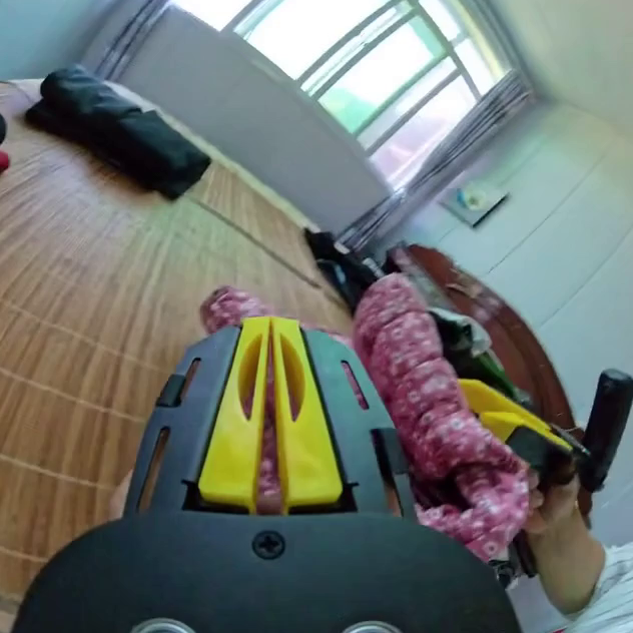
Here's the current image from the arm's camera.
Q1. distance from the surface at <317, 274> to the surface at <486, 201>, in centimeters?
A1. 200.3 cm

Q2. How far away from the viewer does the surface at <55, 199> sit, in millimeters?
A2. 291 mm

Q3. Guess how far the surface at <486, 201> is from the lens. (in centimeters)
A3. 212.5 cm

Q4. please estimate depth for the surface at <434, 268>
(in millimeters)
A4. 2195 mm

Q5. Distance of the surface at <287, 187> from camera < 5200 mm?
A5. Yep

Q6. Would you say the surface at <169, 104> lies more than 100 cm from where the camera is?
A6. Yep

